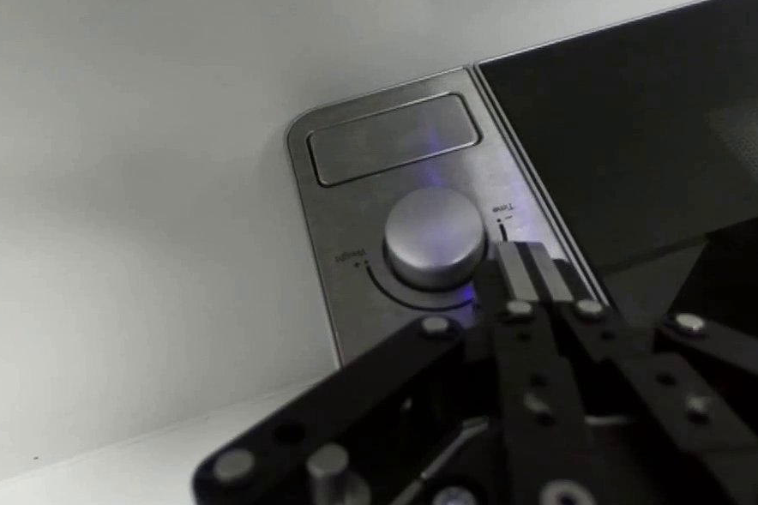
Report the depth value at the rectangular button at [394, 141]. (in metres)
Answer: That's 0.211 metres.
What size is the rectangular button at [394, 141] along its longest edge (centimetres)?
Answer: It comes to about 5.9 centimetres.
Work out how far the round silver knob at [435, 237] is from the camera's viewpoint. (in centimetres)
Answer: Roughly 17.4 centimetres.
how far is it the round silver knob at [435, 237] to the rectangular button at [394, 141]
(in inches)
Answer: About 2.0 inches, straight-line.
